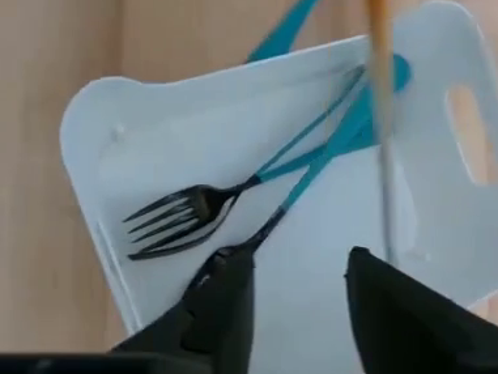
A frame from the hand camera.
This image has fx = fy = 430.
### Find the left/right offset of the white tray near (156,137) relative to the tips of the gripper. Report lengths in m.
I'd say 0.068 metres left.

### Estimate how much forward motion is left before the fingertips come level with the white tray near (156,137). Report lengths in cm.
That'd be 12.1 centimetres.

